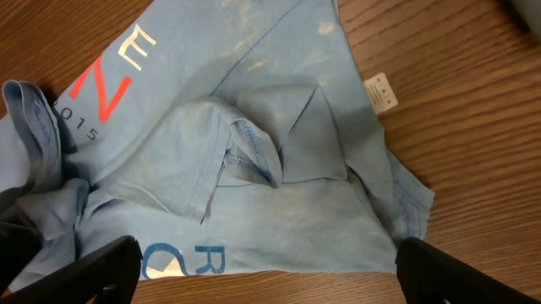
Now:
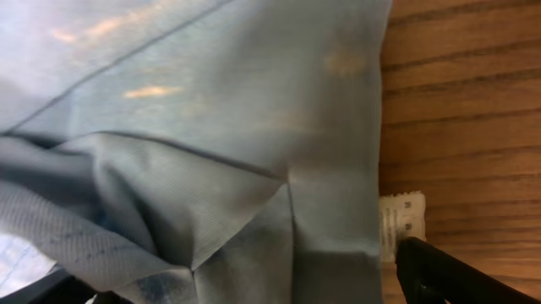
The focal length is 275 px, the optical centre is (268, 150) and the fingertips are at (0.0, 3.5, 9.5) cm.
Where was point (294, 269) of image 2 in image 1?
[335, 127]
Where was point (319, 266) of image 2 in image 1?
[347, 121]
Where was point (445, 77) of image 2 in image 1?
[373, 15]
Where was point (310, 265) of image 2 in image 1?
[342, 122]
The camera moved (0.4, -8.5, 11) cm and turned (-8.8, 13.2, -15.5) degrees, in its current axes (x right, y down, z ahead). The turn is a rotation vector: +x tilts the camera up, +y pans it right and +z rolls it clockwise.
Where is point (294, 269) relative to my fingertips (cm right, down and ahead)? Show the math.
In image 1: (335, 127)
Lens distortion: small
Corrected for the turn = (335, 127) rotated by (8.8, -13.2, 15.5) degrees = (281, 96)
Shift in y = 96 - 269 = -173 px
Pixels from centre = 96 - 150 = -54 px
Depth = (focal length * move down - pixels from centre * move ahead) / shift = (275 * (-8.5) - (-54) * 11) / (-173) = (-2337.5 - (-594)) / (-173) = -1743.5 / (-173) = 10.1 cm
Right of the camera = (x - centre x) * depth / focal length = (294 - 268) * 10.1 / 275 = 1.0 cm
Down from the camera = (y - centre y) * depth / focal length = (269 - 150) * 10.1 / 275 = 4.4 cm
From the fingertips = (right, down, depth) - fingertips = (1.0, 4.4, 10.1) - (0.0, 3.5, 9.5) = (1.0, 0.9, 0.6) cm
If I closed now, would that point be between the fingertips? maybe
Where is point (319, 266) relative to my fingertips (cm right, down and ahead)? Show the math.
In image 1: (347, 121)
Lens distortion: small
Corrected for the turn = (347, 121) rotated by (8.8, -13.2, 15.5) degrees = (294, 93)
Shift in y = 93 - 266 = -173 px
Pixels from centre = 93 - 150 = -57 px
Depth = (focal length * move down - pixels from centre * move ahead) / shift = (275 * (-8.5) - (-57) * 11) / (-173) = (-2337.5 - (-627)) / (-173) = -1710.5 / (-173) = 9.9 cm
Right of the camera = (x - centre x) * depth / focal length = (319 - 268) * 9.9 / 275 = 1.8 cm
Down from the camera = (y - centre y) * depth / focal length = (266 - 150) * 9.9 / 275 = 4.2 cm
From the fingertips = (right, down, depth) - fingertips = (1.8, 4.2, 9.9) - (0.0, 3.5, 9.5) = (1.8, 0.7, 0.4) cm
If I closed now, would that point be between the fingertips? yes
